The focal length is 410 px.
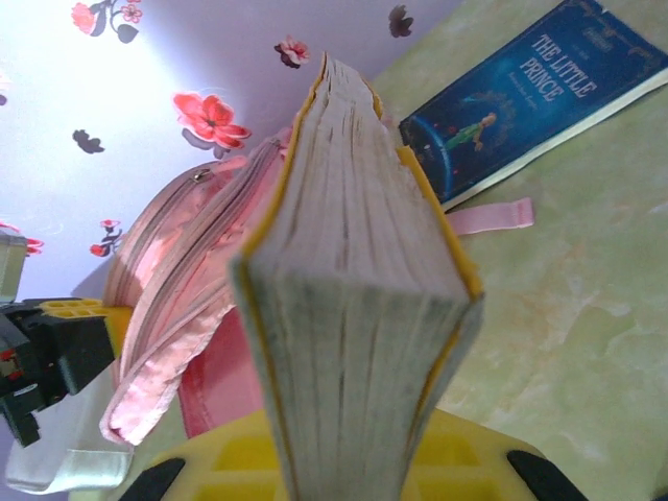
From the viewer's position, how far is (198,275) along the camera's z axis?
27.9cm

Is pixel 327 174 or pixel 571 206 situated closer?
pixel 327 174

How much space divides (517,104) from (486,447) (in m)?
0.378

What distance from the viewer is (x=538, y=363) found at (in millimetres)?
291

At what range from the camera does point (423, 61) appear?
50.5cm

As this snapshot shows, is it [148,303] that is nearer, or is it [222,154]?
[148,303]

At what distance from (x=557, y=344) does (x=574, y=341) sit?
1.1 centimetres

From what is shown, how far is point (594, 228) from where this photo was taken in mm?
301

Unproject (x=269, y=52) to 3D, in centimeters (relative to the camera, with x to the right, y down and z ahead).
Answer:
(-8.8, -26.0, 52.9)

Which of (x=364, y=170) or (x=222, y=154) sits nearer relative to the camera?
(x=364, y=170)

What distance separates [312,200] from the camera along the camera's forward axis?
2.31 inches

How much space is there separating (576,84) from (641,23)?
2.79 inches

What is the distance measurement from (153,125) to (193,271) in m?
0.389

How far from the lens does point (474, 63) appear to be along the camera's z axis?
44.6cm

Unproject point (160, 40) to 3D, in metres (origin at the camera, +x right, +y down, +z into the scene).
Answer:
(-0.217, -0.259, 0.493)

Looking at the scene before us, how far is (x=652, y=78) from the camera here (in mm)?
304

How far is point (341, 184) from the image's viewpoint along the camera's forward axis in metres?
0.064

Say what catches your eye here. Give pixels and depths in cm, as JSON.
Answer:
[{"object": "yellow paperback", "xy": [355, 313], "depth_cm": 4.9}, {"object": "blue paperback", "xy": [522, 104], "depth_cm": 36.9}]
